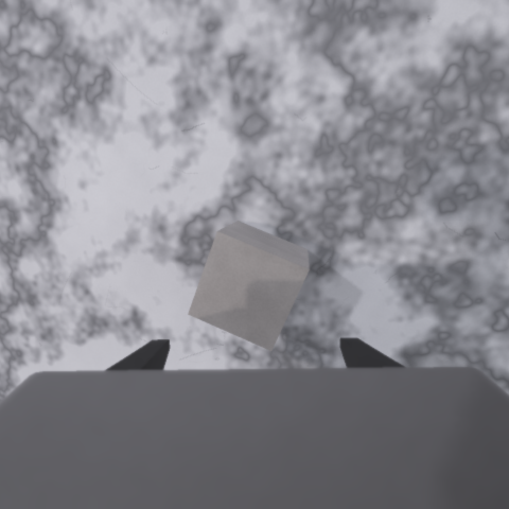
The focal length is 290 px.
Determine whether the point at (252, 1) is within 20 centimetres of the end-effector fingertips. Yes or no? Yes
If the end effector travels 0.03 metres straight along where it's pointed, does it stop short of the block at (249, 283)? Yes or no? No
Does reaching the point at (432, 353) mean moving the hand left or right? right
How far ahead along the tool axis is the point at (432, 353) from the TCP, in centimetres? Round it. 4
